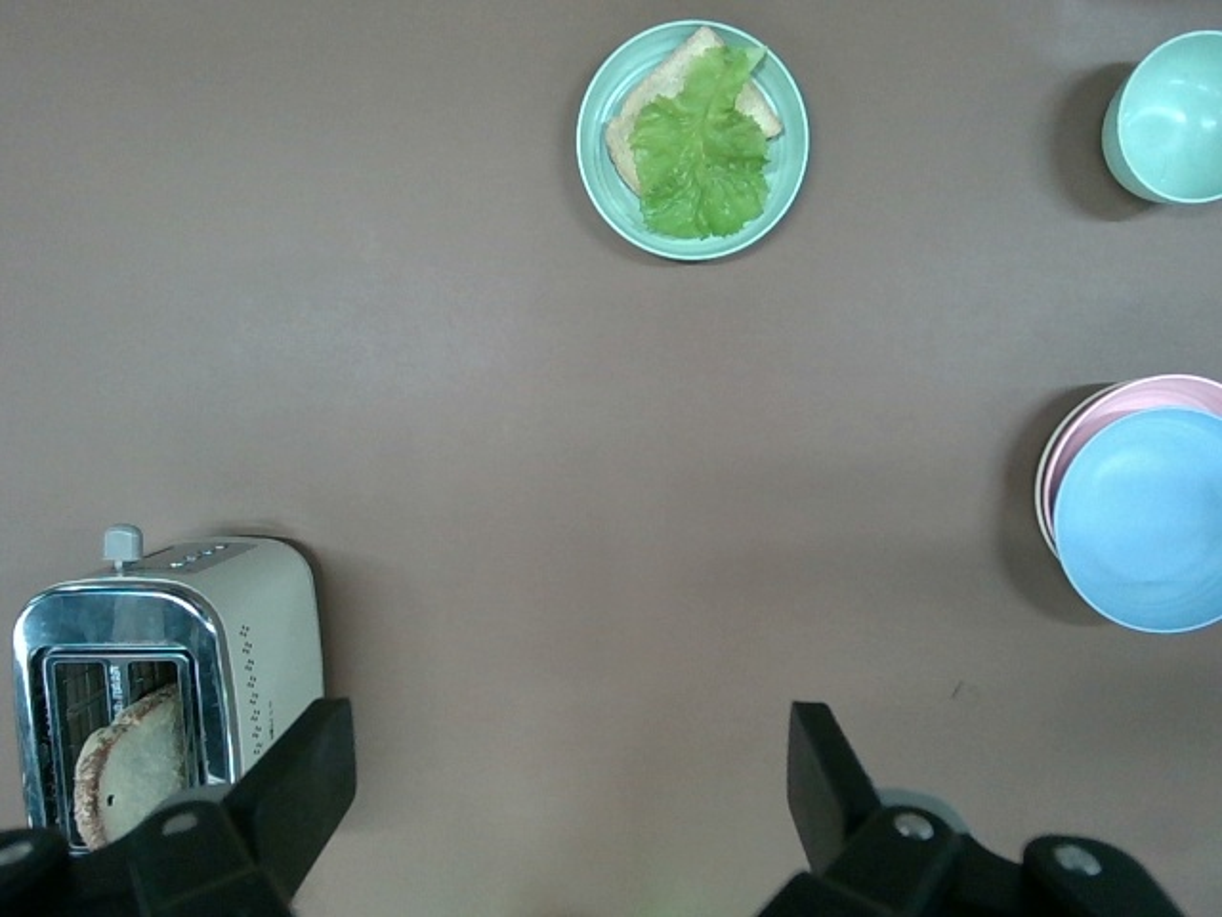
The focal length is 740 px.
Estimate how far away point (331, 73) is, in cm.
64.0
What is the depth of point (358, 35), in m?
0.637
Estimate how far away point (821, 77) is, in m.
0.645
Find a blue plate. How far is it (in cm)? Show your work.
Pixel: (1138, 501)
Opposite edges: (1137, 413), (1137, 629)
Apparent size = 629 − 413 = 216 px
True size ≈ 19.4 cm
Distance from the camera = focal length × true size / apparent size = 740 × 19.4 / 216 = 66.5 cm
